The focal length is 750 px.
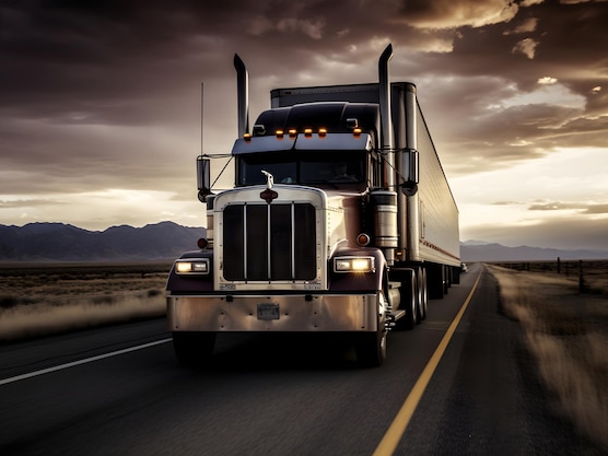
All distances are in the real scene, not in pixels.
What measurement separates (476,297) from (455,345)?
14.6 metres

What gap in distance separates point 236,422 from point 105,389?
7.42ft

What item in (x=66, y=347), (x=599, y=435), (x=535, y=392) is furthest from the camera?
(x=66, y=347)

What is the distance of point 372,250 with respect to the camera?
937 centimetres

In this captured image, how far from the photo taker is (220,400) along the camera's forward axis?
7255 millimetres

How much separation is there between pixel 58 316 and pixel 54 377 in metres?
7.80

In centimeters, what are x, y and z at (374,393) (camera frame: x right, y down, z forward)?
(72, 168, 762)

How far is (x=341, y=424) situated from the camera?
20.1ft

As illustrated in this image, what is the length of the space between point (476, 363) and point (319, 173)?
3.54 metres

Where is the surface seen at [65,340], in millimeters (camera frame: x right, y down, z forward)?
(-4113, 1939, 12991)

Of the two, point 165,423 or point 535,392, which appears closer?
point 165,423

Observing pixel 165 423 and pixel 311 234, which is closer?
pixel 165 423

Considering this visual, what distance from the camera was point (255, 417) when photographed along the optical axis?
6.45 m

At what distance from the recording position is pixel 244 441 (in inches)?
221

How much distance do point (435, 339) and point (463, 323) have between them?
335 centimetres

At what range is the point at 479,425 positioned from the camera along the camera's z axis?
6.09 meters

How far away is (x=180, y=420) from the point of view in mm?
6364

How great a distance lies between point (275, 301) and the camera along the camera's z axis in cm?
890

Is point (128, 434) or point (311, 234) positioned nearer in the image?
point (128, 434)

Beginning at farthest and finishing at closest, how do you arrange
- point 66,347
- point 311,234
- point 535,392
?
1. point 66,347
2. point 311,234
3. point 535,392

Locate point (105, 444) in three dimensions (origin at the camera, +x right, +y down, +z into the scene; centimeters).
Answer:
(-147, 160, 558)

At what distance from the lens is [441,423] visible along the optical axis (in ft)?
20.2

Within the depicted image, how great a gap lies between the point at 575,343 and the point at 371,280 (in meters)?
4.49
